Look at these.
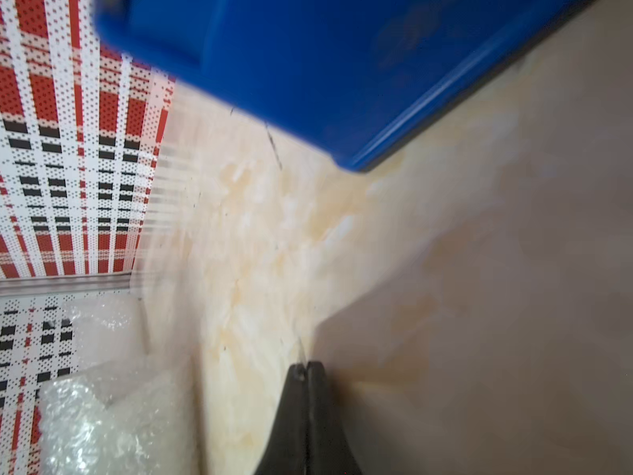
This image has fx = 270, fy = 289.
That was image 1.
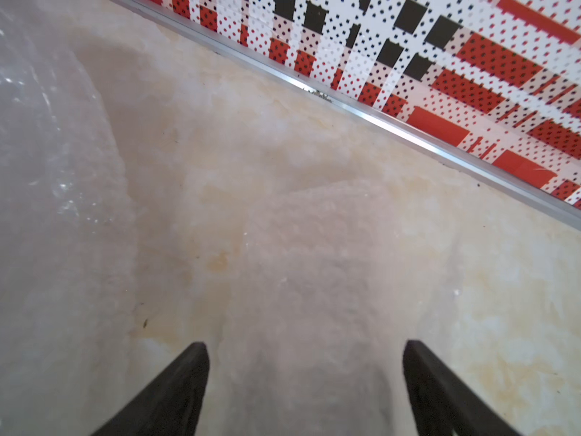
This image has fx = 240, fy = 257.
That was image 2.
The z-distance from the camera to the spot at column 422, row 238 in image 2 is 19.4 centimeters.
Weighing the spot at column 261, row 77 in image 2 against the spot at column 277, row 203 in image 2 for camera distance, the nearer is the spot at column 277, row 203 in image 2.
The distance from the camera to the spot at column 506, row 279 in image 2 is 19.3 centimeters.
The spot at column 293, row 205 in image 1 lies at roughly 12.2 centimeters from the camera.
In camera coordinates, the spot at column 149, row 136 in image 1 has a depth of 43.3 centimeters.
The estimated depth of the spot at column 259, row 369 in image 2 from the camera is 14.4 centimeters.
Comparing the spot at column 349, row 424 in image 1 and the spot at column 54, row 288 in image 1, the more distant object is the spot at column 54, row 288 in image 1.
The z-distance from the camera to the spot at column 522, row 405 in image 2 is 15.9 centimeters.
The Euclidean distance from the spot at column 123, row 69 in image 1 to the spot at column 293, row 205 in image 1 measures 38.2 centimeters.
